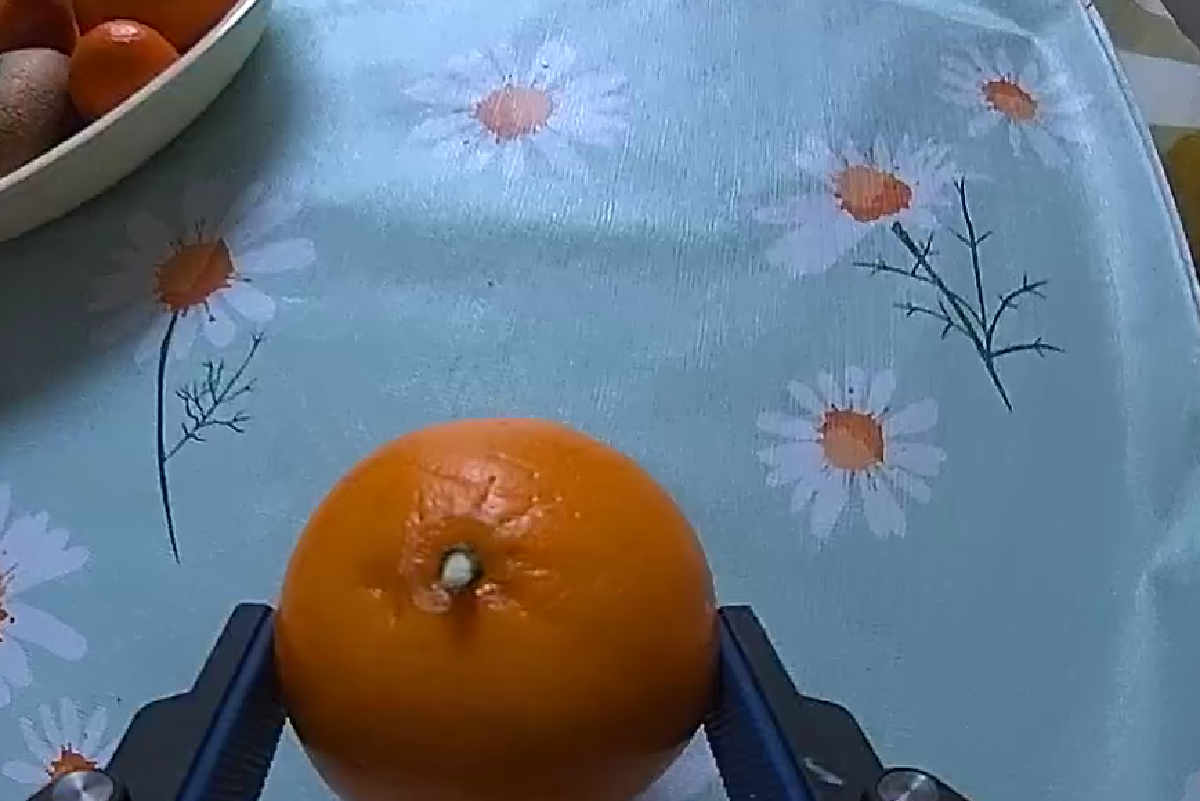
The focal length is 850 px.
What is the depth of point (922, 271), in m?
0.184
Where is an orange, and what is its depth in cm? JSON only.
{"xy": [497, 605], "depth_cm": 9.3}
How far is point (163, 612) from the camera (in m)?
0.163
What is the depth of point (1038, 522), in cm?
14.9
